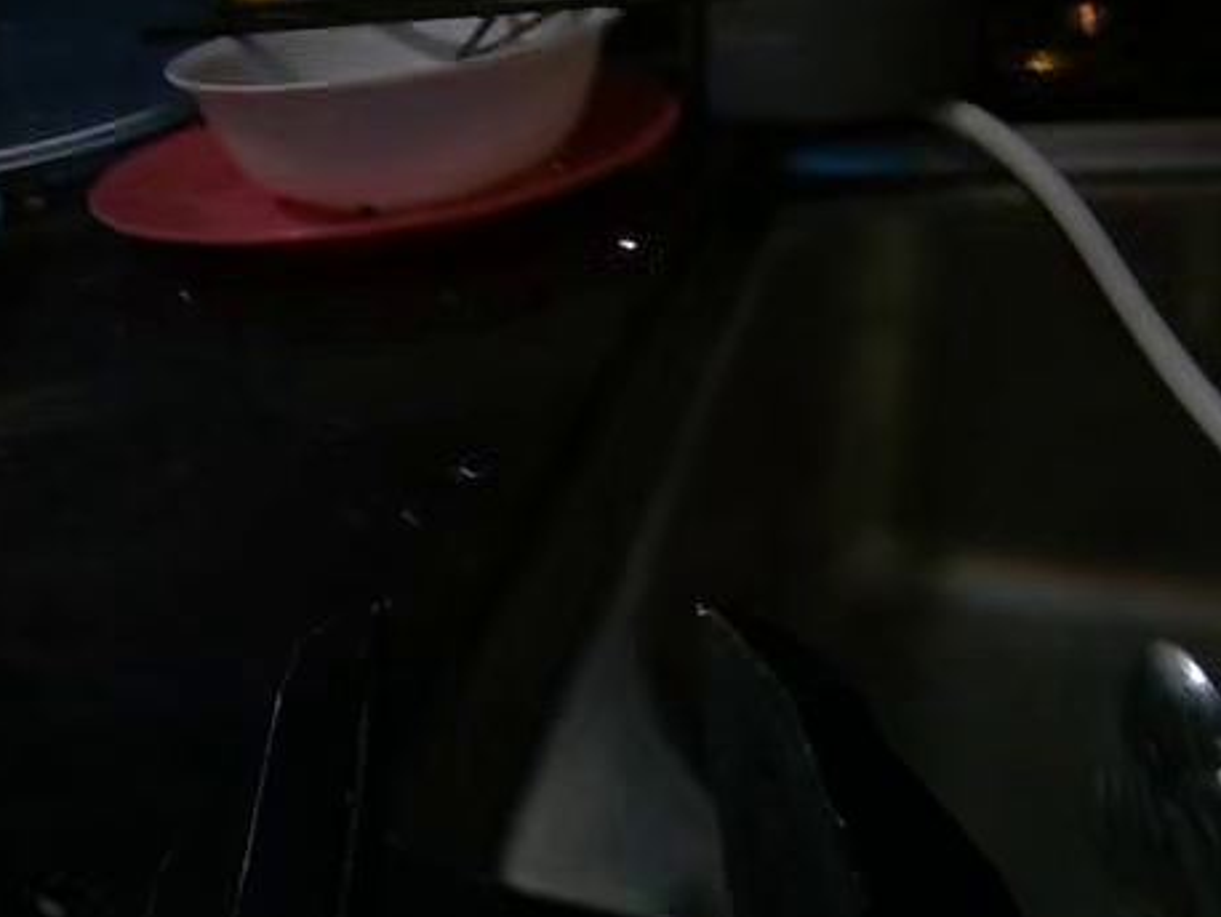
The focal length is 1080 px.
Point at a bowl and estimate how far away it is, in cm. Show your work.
Pixel: (345, 115)
Endpoints: (213, 129), (585, 102)
Size in pixels = √((585 − 213)² + (129 − 102)²) = 373 px
Actual size ≈ 12.5 cm
Distance from the camera = focal length × actual size ÷ size in pixels = 1080 × 12.5 ÷ 373 = 36.2 cm
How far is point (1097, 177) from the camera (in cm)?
41.4
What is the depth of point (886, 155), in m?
0.430
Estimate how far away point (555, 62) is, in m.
0.336
